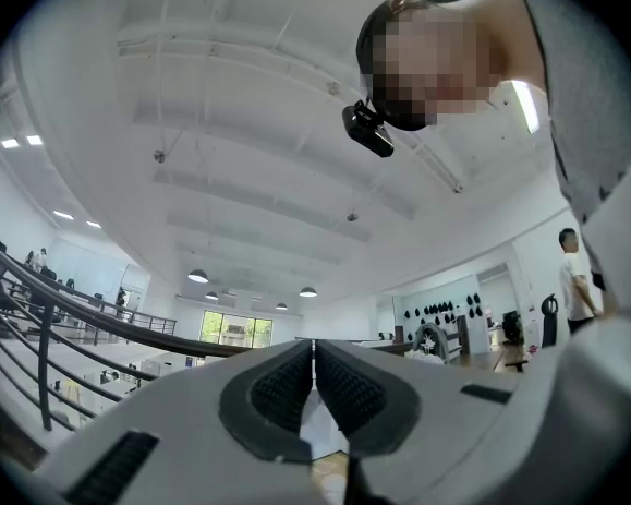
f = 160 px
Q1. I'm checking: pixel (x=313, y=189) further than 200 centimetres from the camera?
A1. yes

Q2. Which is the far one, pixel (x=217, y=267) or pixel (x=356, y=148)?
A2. My answer is pixel (x=217, y=267).

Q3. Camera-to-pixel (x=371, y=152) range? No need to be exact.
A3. The depth is 228 centimetres.

